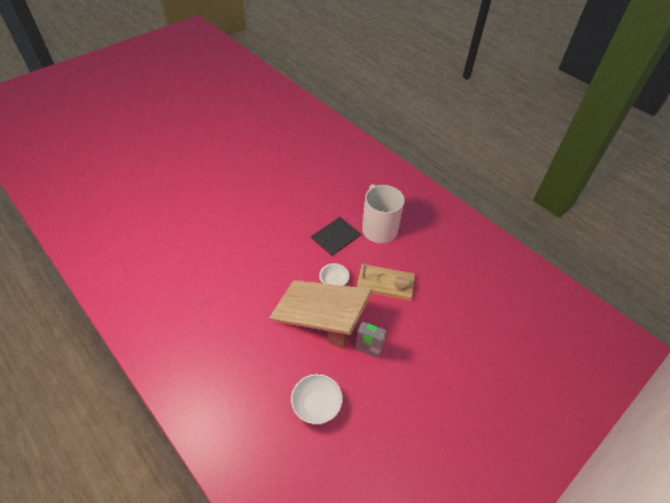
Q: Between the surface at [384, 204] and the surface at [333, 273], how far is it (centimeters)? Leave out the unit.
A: 23.3
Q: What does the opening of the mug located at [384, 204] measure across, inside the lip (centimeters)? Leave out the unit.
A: 8.8
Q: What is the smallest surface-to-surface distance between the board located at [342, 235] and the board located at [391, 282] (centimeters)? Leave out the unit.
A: 7.2
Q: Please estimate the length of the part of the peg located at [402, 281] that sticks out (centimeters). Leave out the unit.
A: 1.6
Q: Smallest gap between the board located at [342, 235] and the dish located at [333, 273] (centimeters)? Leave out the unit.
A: 4.1
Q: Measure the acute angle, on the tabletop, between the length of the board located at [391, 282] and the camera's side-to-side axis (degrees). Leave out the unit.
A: 12
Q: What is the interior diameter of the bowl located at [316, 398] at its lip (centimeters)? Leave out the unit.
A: 9.4
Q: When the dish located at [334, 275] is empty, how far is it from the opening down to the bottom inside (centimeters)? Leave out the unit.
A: 1.8
